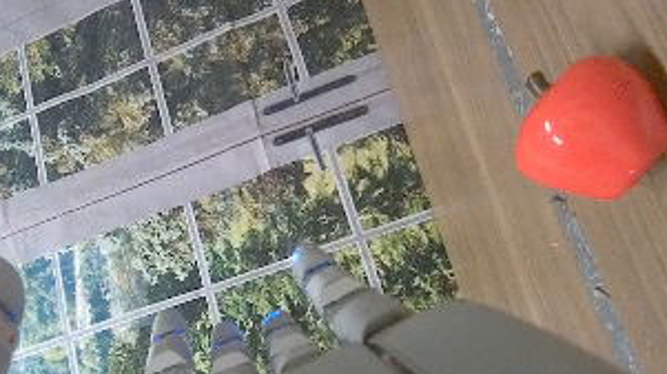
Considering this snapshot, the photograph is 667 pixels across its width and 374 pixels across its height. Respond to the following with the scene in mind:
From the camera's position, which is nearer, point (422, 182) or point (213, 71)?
point (422, 182)

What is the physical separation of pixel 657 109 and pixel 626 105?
16mm

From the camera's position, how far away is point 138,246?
0.614 m

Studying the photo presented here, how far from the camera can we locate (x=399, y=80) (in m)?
0.647

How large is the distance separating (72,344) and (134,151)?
0.256m

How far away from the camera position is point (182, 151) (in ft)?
2.168

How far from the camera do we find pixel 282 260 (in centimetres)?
61.7

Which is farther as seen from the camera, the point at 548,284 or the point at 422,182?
the point at 422,182

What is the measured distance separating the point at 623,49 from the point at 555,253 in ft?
0.474

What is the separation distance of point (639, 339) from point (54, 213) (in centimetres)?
63.3

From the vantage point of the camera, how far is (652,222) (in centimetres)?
29.7

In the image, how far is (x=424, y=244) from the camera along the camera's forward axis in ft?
2.073

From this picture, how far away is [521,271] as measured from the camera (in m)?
0.448

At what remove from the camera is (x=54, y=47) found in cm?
71.9

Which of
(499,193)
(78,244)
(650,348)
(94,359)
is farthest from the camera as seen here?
(78,244)

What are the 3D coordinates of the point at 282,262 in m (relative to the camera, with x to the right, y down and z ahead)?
(-0.066, 0.087, 0.616)

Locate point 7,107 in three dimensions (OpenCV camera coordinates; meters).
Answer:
(-0.494, -0.118, 0.686)

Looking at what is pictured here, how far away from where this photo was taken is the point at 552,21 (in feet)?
1.124

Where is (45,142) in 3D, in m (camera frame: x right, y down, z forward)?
(-0.419, -0.064, 0.665)

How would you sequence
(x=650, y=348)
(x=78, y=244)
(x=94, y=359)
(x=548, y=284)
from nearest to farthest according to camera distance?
(x=650, y=348) < (x=548, y=284) < (x=94, y=359) < (x=78, y=244)

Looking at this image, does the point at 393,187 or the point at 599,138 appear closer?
the point at 599,138

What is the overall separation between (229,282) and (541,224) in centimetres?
34.9

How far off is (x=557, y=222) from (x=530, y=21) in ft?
0.397
